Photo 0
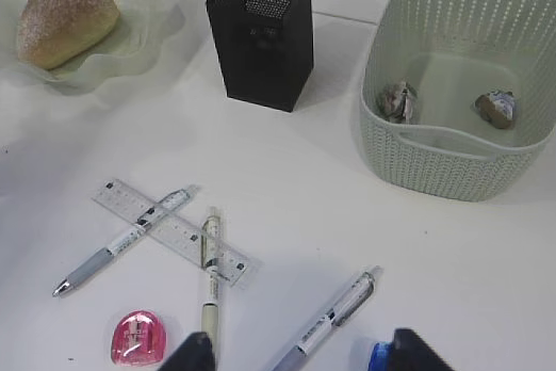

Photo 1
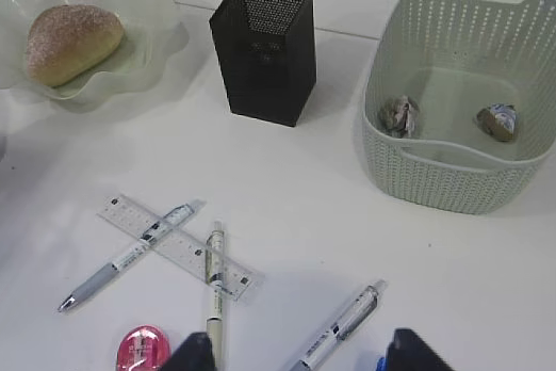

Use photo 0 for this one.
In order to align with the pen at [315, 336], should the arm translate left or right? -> Right, that's it.
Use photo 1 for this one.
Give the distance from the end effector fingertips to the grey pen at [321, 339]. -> About 289 mm from the grey pen at [321, 339].
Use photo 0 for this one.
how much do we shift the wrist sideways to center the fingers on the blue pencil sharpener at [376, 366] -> I'd say 61 mm right.
